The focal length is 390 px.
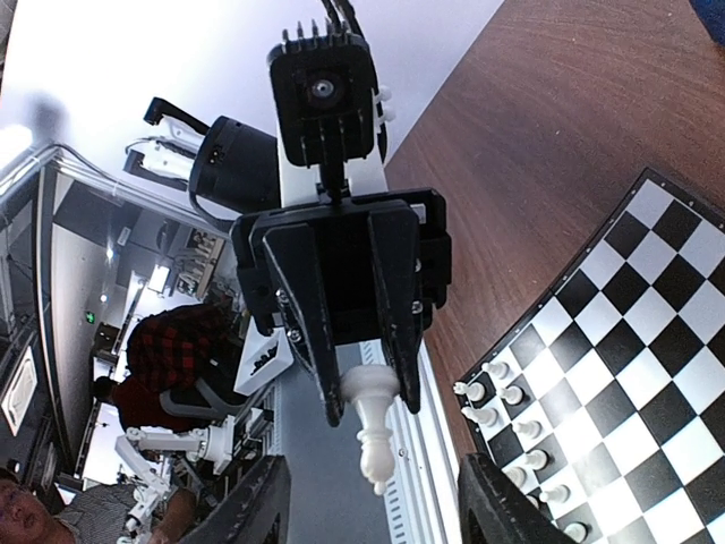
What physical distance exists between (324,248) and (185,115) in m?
0.347

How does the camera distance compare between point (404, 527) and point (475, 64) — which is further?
point (475, 64)

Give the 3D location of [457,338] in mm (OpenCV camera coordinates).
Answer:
(99, 77, 420)

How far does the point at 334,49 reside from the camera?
0.366 ft

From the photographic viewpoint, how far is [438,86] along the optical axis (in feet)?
2.388

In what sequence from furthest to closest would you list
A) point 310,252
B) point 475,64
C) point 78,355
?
point 78,355 → point 475,64 → point 310,252

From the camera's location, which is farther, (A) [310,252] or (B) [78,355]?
(B) [78,355]

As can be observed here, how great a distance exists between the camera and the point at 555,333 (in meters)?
0.290

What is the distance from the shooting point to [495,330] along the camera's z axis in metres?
0.372

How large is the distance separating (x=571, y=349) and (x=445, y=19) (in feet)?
2.138

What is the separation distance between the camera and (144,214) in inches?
35.54

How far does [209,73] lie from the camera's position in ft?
2.081

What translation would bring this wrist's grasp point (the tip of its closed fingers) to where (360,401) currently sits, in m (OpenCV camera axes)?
(-0.004, -0.016, 0.015)

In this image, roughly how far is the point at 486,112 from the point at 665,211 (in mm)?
349

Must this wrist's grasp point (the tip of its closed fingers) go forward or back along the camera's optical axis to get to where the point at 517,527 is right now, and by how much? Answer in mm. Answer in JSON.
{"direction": "back", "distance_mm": 33}

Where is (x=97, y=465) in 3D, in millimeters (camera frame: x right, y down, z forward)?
(-2292, 1661, 2406)

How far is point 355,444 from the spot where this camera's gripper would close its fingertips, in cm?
46.1

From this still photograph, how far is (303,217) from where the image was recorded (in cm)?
16.1

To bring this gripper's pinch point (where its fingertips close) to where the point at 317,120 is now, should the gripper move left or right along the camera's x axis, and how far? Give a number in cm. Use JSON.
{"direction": "left", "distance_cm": 2.0}

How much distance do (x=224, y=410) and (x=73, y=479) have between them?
222.1 centimetres

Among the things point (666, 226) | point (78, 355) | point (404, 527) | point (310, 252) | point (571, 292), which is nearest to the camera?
point (310, 252)

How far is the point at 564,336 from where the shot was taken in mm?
281

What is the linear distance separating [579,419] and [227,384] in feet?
4.578

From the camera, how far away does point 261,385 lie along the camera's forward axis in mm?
891

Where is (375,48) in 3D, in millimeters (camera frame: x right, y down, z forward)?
(14, -428, 663)

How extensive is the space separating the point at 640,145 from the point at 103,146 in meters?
0.965

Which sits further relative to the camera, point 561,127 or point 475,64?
point 475,64
